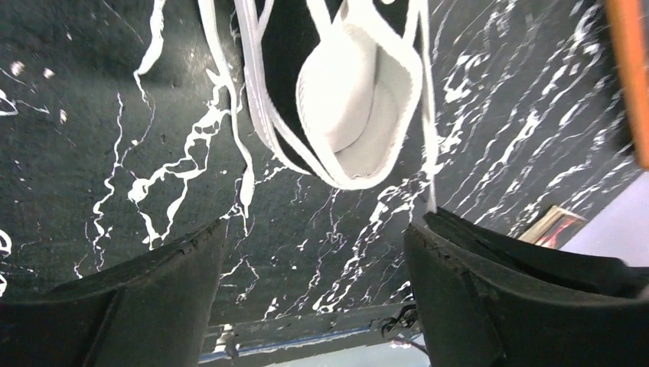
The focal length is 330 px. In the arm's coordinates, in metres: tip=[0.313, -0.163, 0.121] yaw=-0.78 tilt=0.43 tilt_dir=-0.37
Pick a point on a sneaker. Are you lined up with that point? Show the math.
Sneaker: pixel (301, 41)
Going straight down, the gripper lands at: (255, 120)
Error right in the picture ≈ 0.010 m
Error up in the picture ≈ 0.070 m
Picture right, in the arm's axes = (cos(yaw), sin(yaw)) = (cos(-0.78), sin(-0.78)) = (0.711, -0.703)
Picture up, in the arm's axes = (-sin(yaw), cos(yaw)) = (0.703, 0.711)
Move = error right * picture right + error up * picture up = 0.010 * (0.711, -0.703) + 0.070 * (0.703, 0.711) = (0.056, 0.043) m
Goal = tip + move = (0.313, -0.163) + (0.056, 0.043) = (0.369, -0.120) m
Distance to move = sqrt(0.056^2 + 0.043^2) = 0.071 m
Lined up (within 0.02 m)? 0.071 >= 0.02, so no
